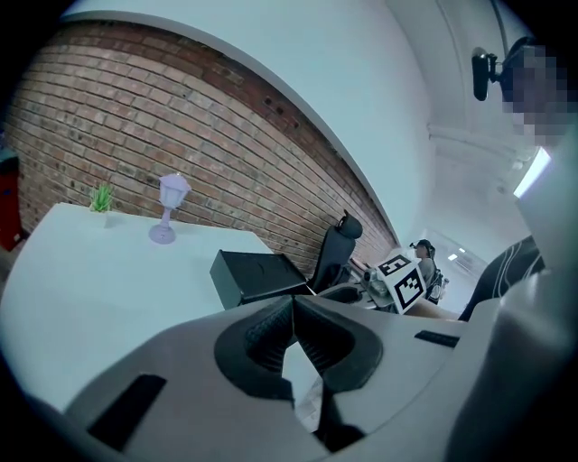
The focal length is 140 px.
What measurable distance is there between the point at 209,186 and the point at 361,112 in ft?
3.077

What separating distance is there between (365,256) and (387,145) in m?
1.507

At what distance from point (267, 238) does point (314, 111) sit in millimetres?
753

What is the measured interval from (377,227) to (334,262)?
1111mm

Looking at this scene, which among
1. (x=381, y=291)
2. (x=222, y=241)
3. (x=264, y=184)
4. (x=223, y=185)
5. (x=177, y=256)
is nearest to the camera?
(x=381, y=291)

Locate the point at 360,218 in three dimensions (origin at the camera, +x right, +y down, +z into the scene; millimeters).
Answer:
(731, -116, 1297)

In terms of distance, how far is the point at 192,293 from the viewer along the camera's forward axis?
235mm

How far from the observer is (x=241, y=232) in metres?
0.625

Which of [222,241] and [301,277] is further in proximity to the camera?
[222,241]

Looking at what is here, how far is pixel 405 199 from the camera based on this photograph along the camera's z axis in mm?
1387

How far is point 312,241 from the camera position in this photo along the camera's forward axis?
3.582 ft

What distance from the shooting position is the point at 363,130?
26.03 inches

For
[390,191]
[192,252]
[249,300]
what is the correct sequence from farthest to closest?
[390,191], [192,252], [249,300]

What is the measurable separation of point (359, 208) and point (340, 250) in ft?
1.768

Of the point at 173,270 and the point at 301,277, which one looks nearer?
the point at 173,270

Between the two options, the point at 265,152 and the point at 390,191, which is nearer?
the point at 265,152

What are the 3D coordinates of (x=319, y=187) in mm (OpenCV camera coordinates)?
(200, -286, 873)

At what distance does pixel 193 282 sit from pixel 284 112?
79.2 centimetres

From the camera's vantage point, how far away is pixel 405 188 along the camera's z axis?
49.52 inches

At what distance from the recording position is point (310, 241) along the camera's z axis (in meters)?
1.082

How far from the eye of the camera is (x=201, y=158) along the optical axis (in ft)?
1.655

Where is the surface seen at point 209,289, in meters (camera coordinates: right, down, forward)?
(-0.181, 0.136, 0.272)

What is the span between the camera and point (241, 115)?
48.6 cm
